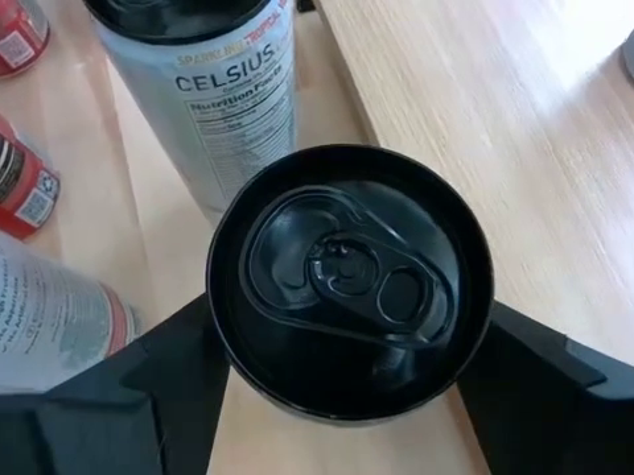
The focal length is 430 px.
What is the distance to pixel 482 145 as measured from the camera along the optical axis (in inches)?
8.63

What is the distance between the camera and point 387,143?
0.219 meters

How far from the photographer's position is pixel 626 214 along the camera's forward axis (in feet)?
0.681

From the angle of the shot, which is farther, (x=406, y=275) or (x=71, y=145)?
(x=71, y=145)

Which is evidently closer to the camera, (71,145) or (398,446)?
(398,446)

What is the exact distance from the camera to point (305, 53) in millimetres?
293

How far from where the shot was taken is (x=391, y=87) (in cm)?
23.1

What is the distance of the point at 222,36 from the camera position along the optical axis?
0.344 ft

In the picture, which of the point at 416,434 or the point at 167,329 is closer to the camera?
the point at 167,329

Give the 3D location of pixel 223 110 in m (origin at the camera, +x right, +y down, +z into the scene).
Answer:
(-0.028, -0.038, 0.126)

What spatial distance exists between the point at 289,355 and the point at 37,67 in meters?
0.312

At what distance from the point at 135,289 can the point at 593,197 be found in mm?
242

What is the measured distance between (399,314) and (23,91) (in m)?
0.313

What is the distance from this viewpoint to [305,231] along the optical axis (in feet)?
0.262

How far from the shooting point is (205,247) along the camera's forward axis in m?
0.244

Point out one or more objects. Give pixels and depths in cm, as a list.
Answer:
- black-topped can [349, 280]: 7.6 cm

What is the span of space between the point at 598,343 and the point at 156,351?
191 millimetres

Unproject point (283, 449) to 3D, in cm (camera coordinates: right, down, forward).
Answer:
(-1.7, 10.4, 21.0)
